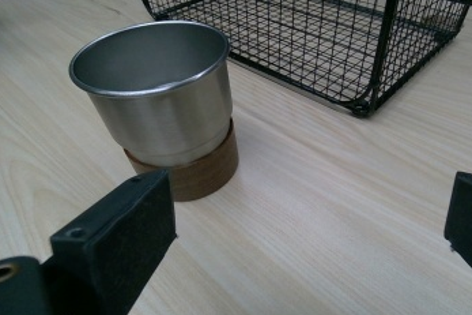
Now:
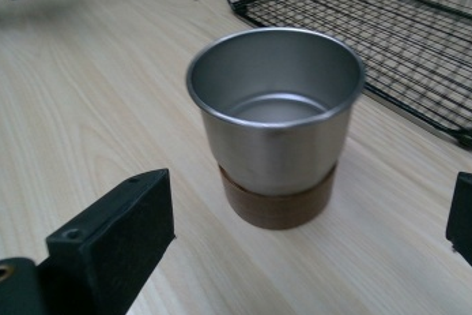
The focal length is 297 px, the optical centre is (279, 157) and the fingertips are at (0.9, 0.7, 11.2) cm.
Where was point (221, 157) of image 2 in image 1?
[120, 137]
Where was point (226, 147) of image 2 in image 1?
[121, 124]
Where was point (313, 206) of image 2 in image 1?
[215, 174]
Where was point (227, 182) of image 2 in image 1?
[133, 162]
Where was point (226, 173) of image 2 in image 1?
[130, 154]
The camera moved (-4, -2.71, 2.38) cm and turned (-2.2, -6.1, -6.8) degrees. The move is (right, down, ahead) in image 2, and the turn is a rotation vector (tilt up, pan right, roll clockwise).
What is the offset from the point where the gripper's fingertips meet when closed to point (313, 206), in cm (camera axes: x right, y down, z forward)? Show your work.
Same point in image 1: (215, 174)
Lens distortion: small
Without the rotation = (215, 174) rotated by (2.2, 6.1, 6.8) degrees = (247, 157)
Parallax in x = 247 - 313 = -66 px
Pixels from centre = 247 - 279 = -32 px
Depth = (focal length * move right - pixels from centre * move ahead) / parallax = (297 * (-4) - (-32) * 2.38) / (-66) = (-1188 - (-76.16)) / (-66) = -1111.84 / (-66) = 16.8 cm
Right of the camera = (x - centre x) * depth / focal length = (313 - 279) * 16.8 / 297 = 1.9 cm
Down from the camera = (y - centre y) * depth / focal length = (206 - 157) * 16.8 / 297 = 2.8 cm
Offset = (right, down, depth) - fingertips = (1.9, 2.8, 16.8) - (0.9, 0.7, 11.2) = (1.0, 2.1, 5.6) cm
Between the fingers? no
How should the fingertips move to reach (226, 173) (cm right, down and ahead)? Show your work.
Same point in image 1: (130, 154)
Lens distortion: small
Without the rotation = (130, 154) rotated by (2.2, 6.1, 6.8) degrees = (169, 128)
Parallax in x = 169 - 226 = -57 px
Pixels from centre = 169 - 279 = -110 px
Depth = (focal length * move right - pixels from centre * move ahead) / parallax = (297 * (-4) - (-110) * 2.38) / (-57) = (-1188 - (-261.8)) / (-57) = -926.2 / (-57) = 16.2 cm
Right of the camera = (x - centre x) * depth / focal length = (226 - 279) * 16.2 / 297 = -2.9 cm
Down from the camera = (y - centre y) * depth / focal length = (173 - 157) * 16.2 / 297 = 0.9 cm
Offset = (right, down, depth) - fingertips = (-2.9, 0.9, 16.2) - (0.9, 0.7, 11.2) = (-3.8, 0.2, 5.0) cm
Between the fingers? no
